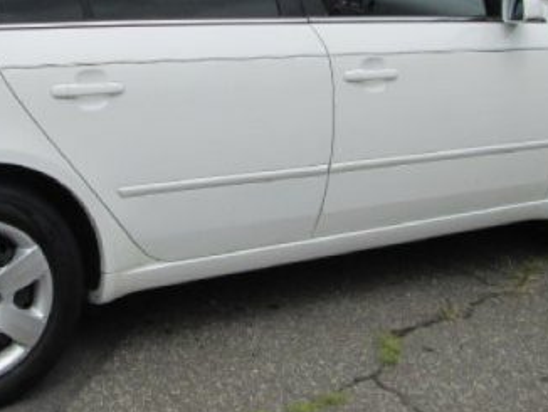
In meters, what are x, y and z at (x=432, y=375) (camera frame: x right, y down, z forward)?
(0.49, 0.53, 3.60)

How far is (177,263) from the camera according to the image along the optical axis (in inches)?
138

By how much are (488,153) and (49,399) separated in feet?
6.12

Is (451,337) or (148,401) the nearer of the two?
(148,401)

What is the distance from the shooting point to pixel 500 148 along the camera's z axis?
4.15 m

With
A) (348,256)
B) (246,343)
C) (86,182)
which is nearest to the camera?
(86,182)

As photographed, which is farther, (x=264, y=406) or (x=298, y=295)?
(x=298, y=295)

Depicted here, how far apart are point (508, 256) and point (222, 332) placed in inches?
59.2

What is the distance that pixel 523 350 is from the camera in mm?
3825

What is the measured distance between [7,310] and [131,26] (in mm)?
940

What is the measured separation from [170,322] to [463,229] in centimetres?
119

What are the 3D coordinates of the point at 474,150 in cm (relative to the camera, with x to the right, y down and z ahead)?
(73, -21, 408)

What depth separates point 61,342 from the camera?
10.7 feet

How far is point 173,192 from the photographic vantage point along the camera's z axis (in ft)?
11.1

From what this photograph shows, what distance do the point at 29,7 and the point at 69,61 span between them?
0.21 m

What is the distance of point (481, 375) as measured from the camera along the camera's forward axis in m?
3.62

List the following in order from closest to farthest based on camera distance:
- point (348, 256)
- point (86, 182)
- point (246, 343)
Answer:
point (86, 182), point (246, 343), point (348, 256)

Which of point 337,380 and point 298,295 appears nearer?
point 337,380

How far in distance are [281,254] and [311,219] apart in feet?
0.52

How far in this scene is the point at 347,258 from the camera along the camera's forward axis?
183 inches

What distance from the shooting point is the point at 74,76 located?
10.2 ft

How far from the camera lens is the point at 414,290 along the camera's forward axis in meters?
4.31

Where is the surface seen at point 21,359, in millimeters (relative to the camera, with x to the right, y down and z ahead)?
(-750, 457, 3185)
